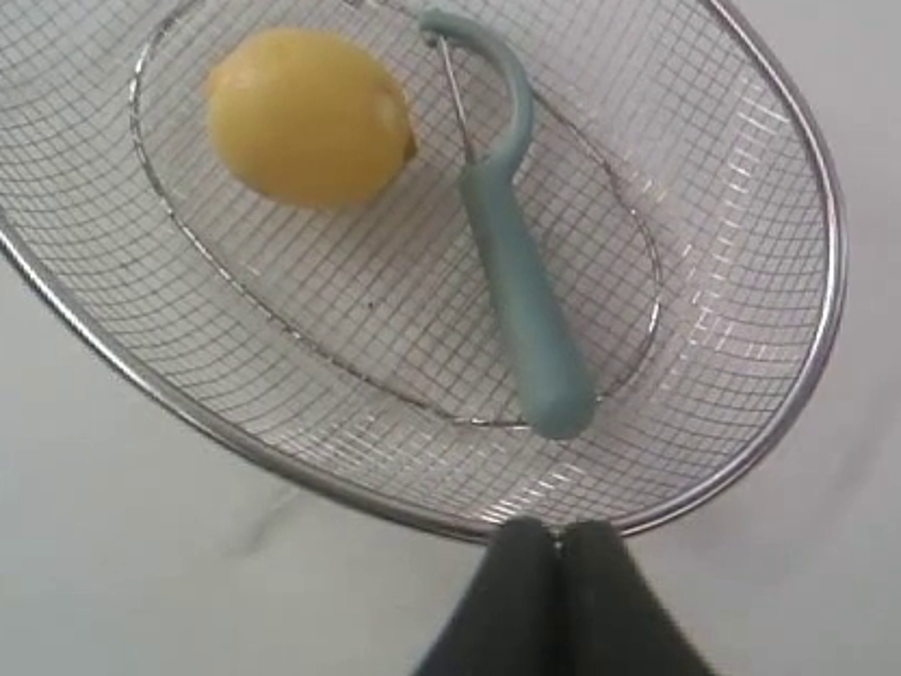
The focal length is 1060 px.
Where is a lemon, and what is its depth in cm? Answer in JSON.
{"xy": [308, 111], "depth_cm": 32.7}
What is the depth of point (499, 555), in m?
0.107
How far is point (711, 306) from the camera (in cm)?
36.9
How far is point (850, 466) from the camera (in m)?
0.373
